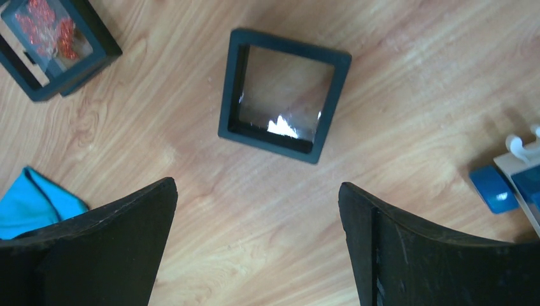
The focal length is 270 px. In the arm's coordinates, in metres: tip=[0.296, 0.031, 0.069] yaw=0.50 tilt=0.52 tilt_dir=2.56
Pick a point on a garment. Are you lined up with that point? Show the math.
Garment: at (38, 204)
Spot straight below the gripper: (272, 157)
Gap right in the image ≈ -0.261 m
Gap up in the image ≈ -0.089 m
Image right, in the arm's axes = (cos(yaw), sin(yaw)) = (cos(0.50), sin(0.50)) = (0.878, 0.479)
Image up, in the arm's axes = (-sin(yaw), cos(yaw)) = (-0.479, 0.878)
Move = gap right × image right + gap up × image up = -0.261 × (0.878, 0.479) + (-0.089) × (-0.479, 0.878) = (-0.187, -0.203) m
New position = tip + move = (0.296, 0.031) + (-0.187, -0.203) = (0.109, -0.172) m
Length of the move = √((-0.187)² + (-0.203)²) = 0.276 m
Lined up (within 0.02 m)? 0.276 ≥ 0.02, so no
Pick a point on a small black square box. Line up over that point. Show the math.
Small black square box: at (300, 148)
Spot straight below the gripper: (272, 157)
Gap right in the image ≈ 0.018 m
Gap up in the image ≈ 0.006 m
Image right, in the arm's axes = (cos(yaw), sin(yaw)) = (cos(0.50), sin(0.50)) = (0.878, 0.479)
Image up, in the arm's axes = (-sin(yaw), cos(yaw)) = (-0.479, 0.878)
Move = gap right × image right + gap up × image up = 0.018 × (0.878, 0.479) + 0.006 × (-0.479, 0.878) = (0.013, 0.014) m
New position = tip + move = (0.296, 0.031) + (0.013, 0.014) = (0.309, 0.045) m
Length of the move = √(0.013² + 0.014²) = 0.019 m
Lined up already (within 0.02 m)? 0.019 < 0.02, so yes
